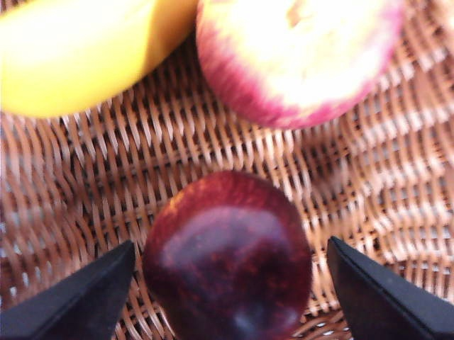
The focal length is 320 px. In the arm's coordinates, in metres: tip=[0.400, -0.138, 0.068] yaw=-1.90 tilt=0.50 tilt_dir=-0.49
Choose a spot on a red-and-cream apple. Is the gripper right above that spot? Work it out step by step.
Red-and-cream apple: at (298, 57)
Spot straight below the gripper: (234, 247)
Error right in the picture ~ 0.016 m
Error up in the picture ~ 0.061 m
Picture right, in the arm's axes = (cos(yaw), sin(yaw)) = (cos(-1.90), sin(-1.90)) = (-0.323, -0.946)
Picture up, in the arm's axes = (-sin(yaw), cos(yaw)) = (0.946, -0.323)
Move = error right * picture right + error up * picture up = 0.016 * (-0.323, -0.946) + 0.061 * (0.946, -0.323) = (0.053, -0.035) m
Target = tip + move = (0.400, -0.138) + (0.053, -0.035) = (0.453, -0.173) m
Length of the move = sqrt(0.053**2 + (-0.035)**2) = 0.064 m
Lined up (within 0.02 m)? 0.064 >= 0.02, so no
